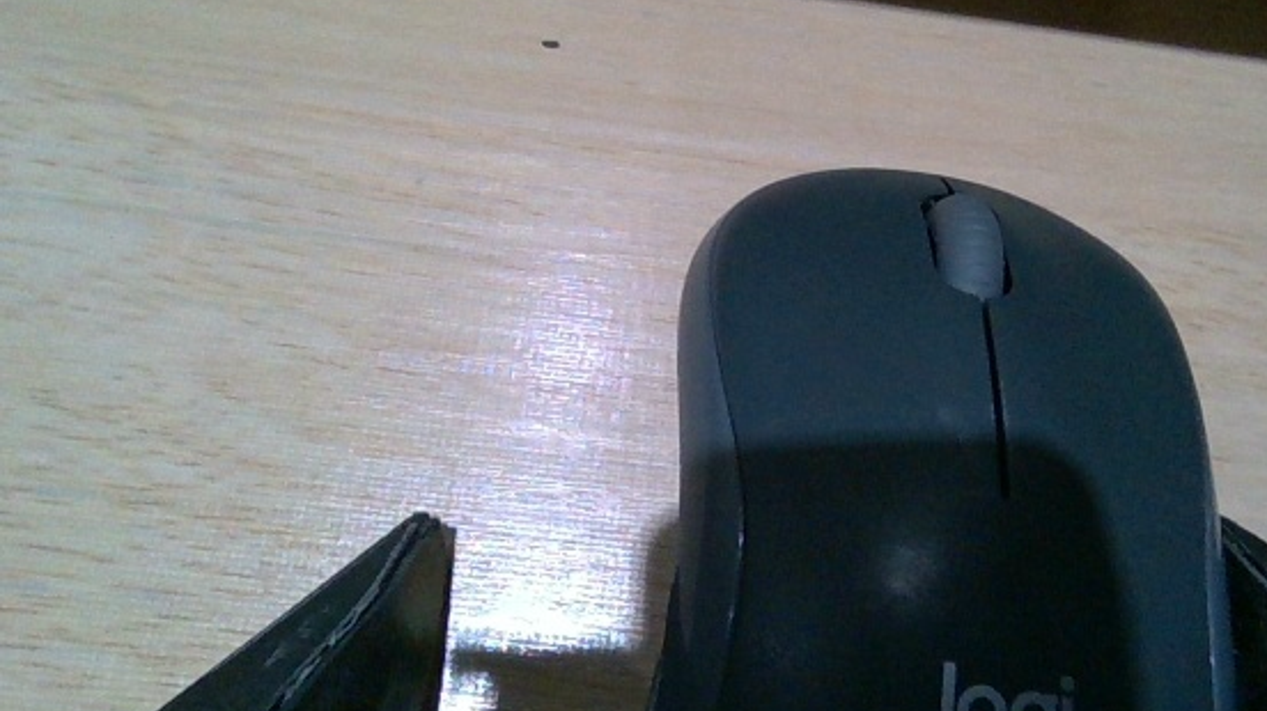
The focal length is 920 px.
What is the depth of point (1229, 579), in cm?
9.1
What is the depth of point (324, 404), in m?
0.11
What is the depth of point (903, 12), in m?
0.15
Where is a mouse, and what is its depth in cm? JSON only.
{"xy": [946, 659], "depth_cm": 7.5}
